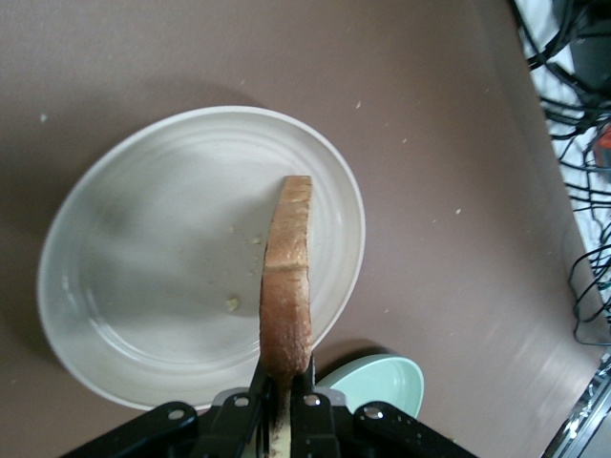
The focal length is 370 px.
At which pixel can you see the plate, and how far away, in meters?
(144, 277), 0.216 meters

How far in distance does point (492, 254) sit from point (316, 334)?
0.915 feet

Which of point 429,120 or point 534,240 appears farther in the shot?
point 534,240

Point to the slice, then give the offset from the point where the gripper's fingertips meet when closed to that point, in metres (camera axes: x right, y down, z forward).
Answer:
(287, 277), offset (0.002, -0.045, -0.020)

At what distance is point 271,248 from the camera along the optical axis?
0.161 metres

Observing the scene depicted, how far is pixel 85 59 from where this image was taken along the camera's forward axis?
171mm

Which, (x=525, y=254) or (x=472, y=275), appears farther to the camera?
(x=525, y=254)

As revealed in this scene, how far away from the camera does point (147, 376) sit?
230 mm

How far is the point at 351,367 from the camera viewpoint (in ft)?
1.152

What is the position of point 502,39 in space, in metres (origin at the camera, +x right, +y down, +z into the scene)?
(0.173, -0.173, 0.328)

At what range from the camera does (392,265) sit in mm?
355

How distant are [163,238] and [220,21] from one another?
123 millimetres

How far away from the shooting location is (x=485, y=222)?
1.384 feet

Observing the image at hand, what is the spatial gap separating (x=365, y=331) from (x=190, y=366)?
0.594 ft

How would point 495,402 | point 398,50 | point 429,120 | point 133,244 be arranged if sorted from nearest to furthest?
point 133,244
point 398,50
point 429,120
point 495,402

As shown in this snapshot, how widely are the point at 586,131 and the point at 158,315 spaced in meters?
0.565

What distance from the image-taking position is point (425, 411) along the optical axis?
51.4 cm

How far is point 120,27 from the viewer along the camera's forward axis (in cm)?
17.4

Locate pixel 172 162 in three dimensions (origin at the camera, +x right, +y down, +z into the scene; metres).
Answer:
(-0.074, -0.038, 0.200)
